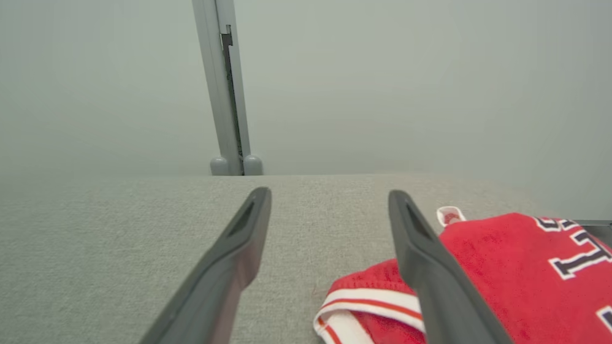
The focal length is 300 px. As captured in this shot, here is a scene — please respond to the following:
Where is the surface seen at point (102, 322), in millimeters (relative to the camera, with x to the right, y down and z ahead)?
(-134, 99, 202)

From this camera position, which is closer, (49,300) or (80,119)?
(49,300)

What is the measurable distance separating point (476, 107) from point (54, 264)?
687 mm

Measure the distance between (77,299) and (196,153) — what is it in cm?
46.6

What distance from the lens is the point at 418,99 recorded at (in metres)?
0.60

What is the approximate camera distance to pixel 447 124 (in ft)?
2.03

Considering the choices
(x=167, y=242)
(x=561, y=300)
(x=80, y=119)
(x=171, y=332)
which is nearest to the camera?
(x=171, y=332)

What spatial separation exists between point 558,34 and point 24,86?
1015 mm

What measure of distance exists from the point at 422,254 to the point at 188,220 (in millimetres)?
263

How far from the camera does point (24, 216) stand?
311mm

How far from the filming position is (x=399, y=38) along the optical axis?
0.55 meters

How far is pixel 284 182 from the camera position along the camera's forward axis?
372 millimetres

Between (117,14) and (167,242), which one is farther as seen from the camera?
(117,14)

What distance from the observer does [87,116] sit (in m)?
0.62

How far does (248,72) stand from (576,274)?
567 millimetres

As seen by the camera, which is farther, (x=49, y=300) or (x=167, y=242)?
(x=167, y=242)

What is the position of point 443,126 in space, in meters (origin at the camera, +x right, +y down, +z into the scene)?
(0.290, -0.099, 0.621)

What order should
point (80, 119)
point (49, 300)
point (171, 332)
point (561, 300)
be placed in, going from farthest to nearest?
point (80, 119) > point (49, 300) > point (561, 300) > point (171, 332)

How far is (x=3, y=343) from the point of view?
0.624 feet

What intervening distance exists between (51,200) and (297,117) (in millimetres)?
411

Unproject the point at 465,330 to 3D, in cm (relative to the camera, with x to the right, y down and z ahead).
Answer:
(3.3, 3.3, 5.8)

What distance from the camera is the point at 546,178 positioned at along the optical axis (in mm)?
668

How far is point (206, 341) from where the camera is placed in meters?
0.06
